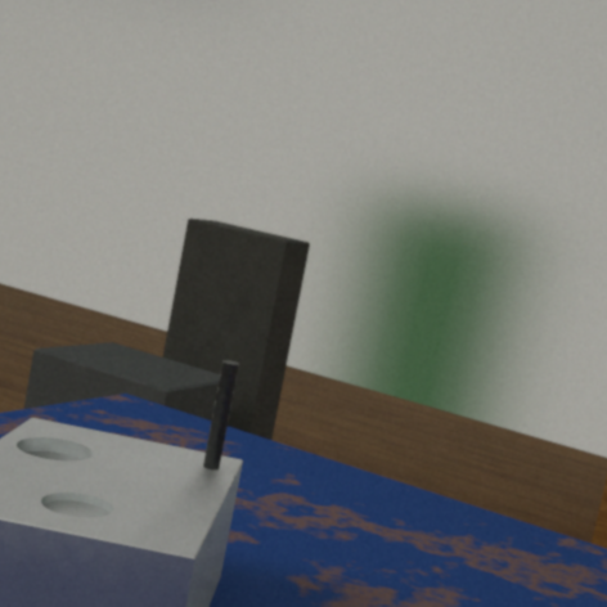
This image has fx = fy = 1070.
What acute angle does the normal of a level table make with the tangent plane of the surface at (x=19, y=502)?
90°
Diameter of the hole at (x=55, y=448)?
3.4 cm
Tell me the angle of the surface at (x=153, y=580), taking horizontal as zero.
90°
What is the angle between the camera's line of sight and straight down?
83°
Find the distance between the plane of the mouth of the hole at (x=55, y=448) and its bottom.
0.7 cm
